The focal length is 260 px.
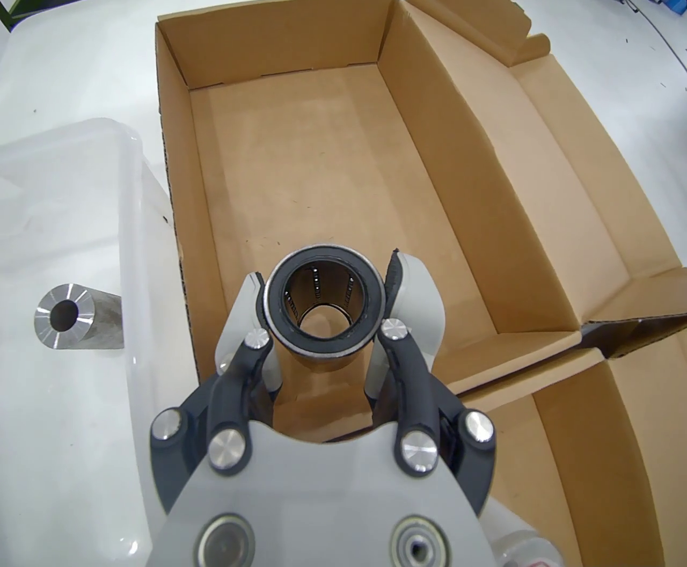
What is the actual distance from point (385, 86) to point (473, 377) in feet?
0.939

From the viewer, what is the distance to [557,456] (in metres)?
0.176

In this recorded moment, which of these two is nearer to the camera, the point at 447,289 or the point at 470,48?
the point at 447,289

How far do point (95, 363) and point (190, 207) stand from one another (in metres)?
0.135

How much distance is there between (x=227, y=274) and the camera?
7.83 inches

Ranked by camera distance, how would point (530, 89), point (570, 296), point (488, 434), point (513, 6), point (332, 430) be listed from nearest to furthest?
point (488, 434) < point (332, 430) < point (570, 296) < point (513, 6) < point (530, 89)

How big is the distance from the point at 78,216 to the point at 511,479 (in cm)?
36.3

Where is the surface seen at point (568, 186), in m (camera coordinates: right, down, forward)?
(0.234, -0.086, 0.240)

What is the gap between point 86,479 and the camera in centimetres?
15.6

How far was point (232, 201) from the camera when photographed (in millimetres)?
217

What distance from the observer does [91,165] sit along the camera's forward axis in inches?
5.29

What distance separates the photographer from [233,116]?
240 millimetres

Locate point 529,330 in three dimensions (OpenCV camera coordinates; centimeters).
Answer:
(13.7, 4.1, 17.3)

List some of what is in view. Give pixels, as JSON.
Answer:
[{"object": "linear bearing", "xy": [324, 310]}]

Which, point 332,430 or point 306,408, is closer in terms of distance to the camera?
point 332,430

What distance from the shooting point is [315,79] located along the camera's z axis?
259 mm

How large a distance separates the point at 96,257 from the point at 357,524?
25.3 centimetres

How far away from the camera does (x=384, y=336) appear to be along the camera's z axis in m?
0.087
